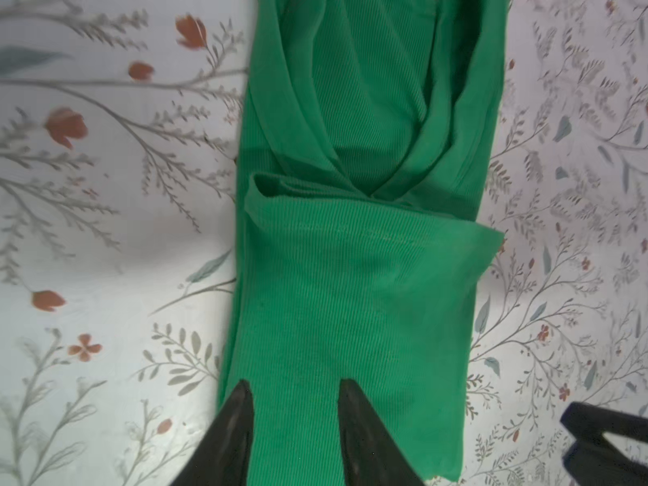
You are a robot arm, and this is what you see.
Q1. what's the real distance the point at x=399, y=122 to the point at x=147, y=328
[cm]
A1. The distance is about 18.5 cm.

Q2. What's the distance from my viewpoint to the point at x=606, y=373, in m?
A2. Close to 0.315 m.

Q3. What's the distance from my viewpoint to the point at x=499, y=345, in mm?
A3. Maybe 244 mm.

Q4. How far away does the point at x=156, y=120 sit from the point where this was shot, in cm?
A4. Roughly 12.8 cm from the viewpoint.

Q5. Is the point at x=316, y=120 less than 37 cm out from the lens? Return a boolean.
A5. True

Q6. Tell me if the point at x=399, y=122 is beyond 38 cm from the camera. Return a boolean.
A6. False

